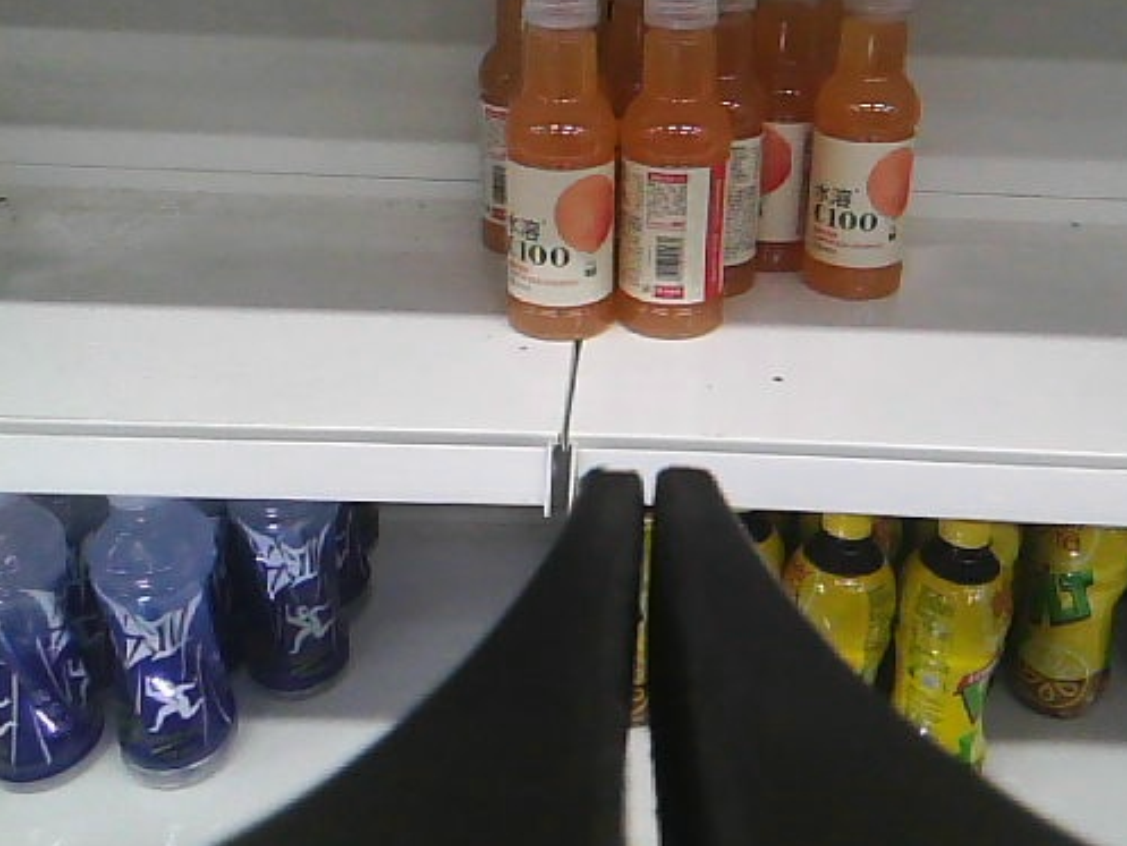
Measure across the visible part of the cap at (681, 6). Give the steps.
True size ~ 3.7 cm
Edges: (645, 6), (715, 6)
Size in the image = 715 - 645 = 70 px
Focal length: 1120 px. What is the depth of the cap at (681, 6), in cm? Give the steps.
Distance from the camera = focal length * true size / size in the image = 1120 * 3.7 / 70 = 59.2 cm
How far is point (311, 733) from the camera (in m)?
0.750
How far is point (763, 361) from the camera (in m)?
0.627
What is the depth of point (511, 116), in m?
0.614
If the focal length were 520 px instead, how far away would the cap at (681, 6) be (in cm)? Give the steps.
Distance from the camera = focal length * true size / size in the image = 520 * 3.7 / 70 = 27.5 cm
